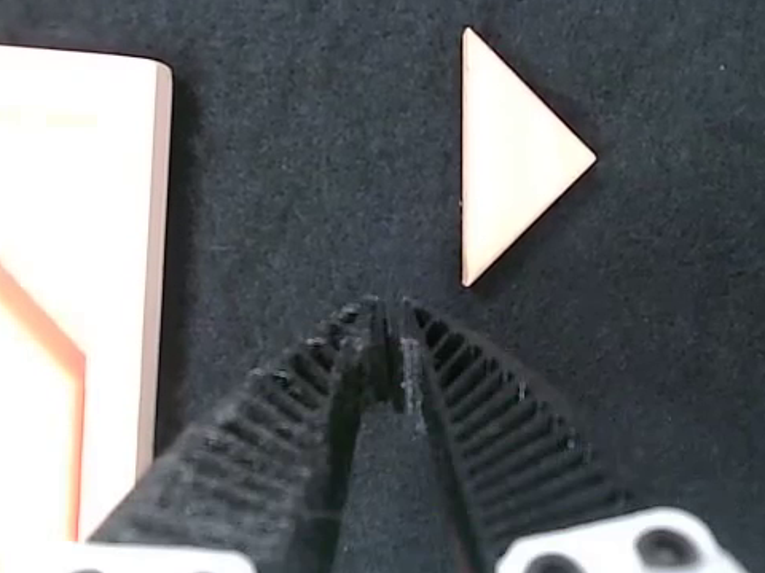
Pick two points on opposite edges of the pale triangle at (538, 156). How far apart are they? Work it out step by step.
Real size ≈ 2.5 cm
Edges: (461, 156), (595, 156)
Size in the image = 595 - 461 = 134 px
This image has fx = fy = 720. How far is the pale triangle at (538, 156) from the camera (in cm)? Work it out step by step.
Depth = focal length × real size / size in the image = 720 × 2.5 / 134 = 13.4 cm
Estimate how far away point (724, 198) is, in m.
0.148
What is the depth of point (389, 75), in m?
0.144
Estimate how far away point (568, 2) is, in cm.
14.5
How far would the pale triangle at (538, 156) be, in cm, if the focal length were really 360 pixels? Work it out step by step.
Depth = focal length × real size / size in the image = 360 × 2.5 / 134 = 6.7 cm
